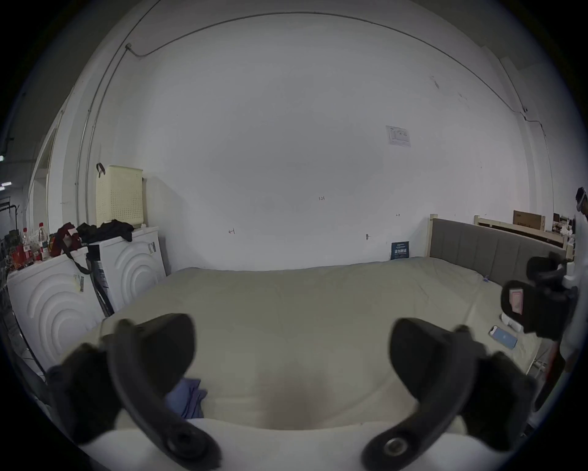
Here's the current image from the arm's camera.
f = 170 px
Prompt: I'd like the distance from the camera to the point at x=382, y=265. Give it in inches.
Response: 41.8 inches

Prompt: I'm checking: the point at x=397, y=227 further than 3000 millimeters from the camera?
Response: no

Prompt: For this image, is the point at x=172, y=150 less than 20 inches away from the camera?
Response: no

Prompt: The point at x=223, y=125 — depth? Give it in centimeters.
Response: 104.0 centimeters

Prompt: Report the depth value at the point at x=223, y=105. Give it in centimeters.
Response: 100.7 centimeters

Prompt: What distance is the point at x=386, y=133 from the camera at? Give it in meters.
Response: 1.061 meters

